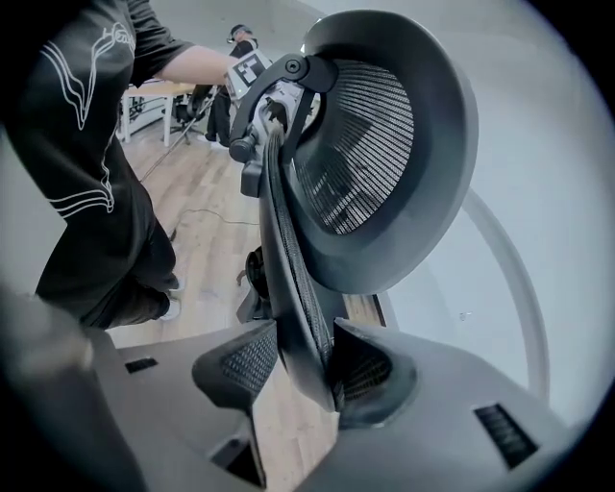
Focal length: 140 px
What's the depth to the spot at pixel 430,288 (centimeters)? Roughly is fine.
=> 98 centimeters
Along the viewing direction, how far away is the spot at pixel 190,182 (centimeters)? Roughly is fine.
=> 115 centimeters
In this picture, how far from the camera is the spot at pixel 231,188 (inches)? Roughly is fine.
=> 54 inches
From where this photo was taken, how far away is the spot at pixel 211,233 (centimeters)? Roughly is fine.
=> 102 centimeters
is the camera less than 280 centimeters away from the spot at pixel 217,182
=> yes
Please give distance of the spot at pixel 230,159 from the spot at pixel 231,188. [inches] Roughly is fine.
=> 26 inches
